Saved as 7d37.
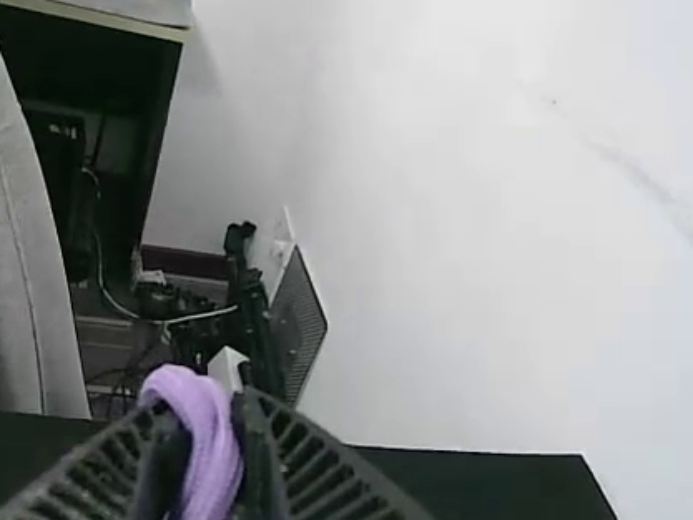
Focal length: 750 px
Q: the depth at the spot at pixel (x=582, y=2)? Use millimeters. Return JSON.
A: {"estimate_mm": 897}
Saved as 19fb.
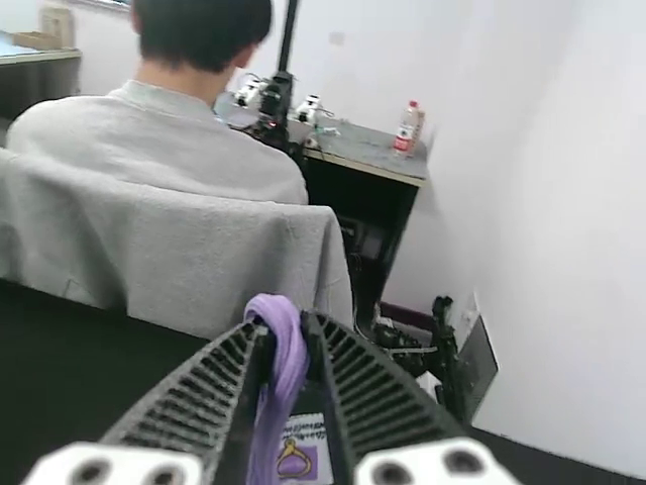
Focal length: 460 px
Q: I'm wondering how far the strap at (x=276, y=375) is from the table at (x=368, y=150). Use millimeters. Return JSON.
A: {"estimate_mm": 1899}
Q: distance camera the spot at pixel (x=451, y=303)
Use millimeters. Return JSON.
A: {"estimate_mm": 2357}
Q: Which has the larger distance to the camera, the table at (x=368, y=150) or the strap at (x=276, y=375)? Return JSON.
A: {"estimate": "table"}
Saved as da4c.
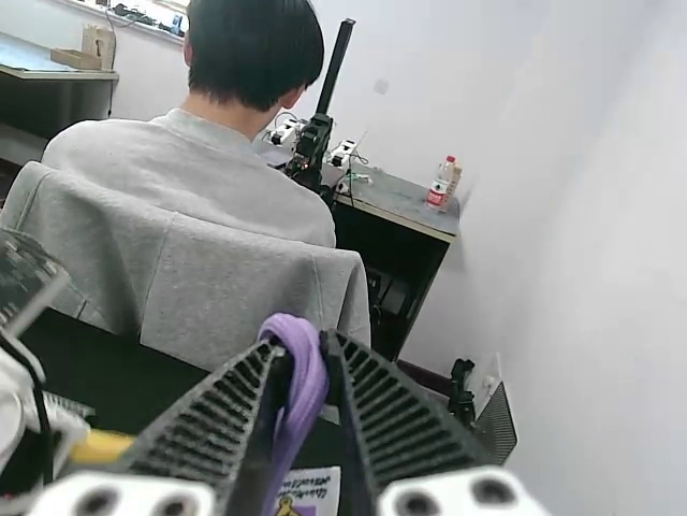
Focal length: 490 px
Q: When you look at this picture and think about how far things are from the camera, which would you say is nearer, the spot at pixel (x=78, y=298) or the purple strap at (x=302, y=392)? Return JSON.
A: {"estimate": "purple strap at (x=302, y=392)"}
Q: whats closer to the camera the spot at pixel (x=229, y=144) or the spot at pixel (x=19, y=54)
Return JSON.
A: {"estimate": "spot at pixel (x=229, y=144)"}
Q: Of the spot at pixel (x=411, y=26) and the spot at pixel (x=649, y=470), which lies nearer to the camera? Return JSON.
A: {"estimate": "spot at pixel (x=649, y=470)"}
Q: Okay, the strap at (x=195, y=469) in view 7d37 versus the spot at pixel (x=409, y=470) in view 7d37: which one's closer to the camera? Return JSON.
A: {"estimate": "strap at (x=195, y=469) in view 7d37"}
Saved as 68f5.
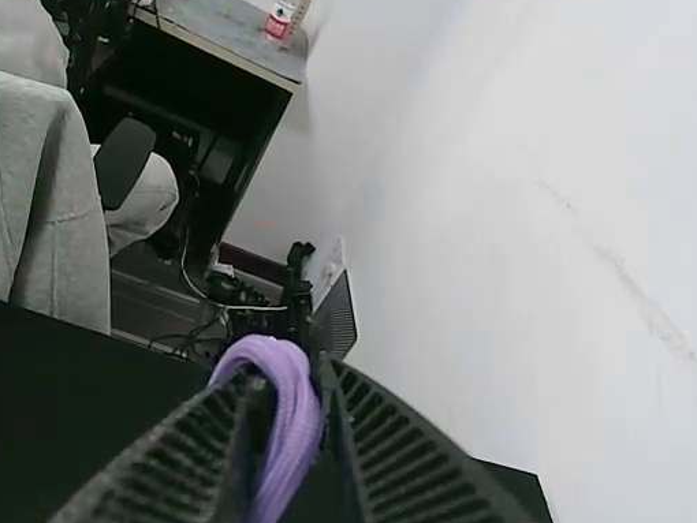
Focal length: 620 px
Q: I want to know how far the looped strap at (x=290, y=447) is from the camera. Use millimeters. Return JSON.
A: {"estimate_mm": 120}
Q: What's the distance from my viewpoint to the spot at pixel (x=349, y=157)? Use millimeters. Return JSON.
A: {"estimate_mm": 2220}
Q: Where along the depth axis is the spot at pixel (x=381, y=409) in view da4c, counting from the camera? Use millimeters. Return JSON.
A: {"estimate_mm": 98}
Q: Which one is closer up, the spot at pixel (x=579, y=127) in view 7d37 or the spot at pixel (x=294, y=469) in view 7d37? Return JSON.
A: {"estimate": "spot at pixel (x=294, y=469) in view 7d37"}
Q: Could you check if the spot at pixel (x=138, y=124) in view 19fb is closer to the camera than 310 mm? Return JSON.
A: {"estimate": false}
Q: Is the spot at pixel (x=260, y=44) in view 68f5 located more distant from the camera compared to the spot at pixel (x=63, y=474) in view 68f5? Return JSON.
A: {"estimate": true}
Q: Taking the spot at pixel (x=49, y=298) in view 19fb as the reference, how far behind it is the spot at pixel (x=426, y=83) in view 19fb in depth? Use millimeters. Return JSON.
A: {"estimate_mm": 1509}
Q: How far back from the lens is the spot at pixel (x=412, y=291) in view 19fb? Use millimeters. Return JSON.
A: {"estimate_mm": 2493}
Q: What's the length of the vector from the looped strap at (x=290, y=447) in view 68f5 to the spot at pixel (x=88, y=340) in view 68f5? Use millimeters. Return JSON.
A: {"estimate_mm": 493}
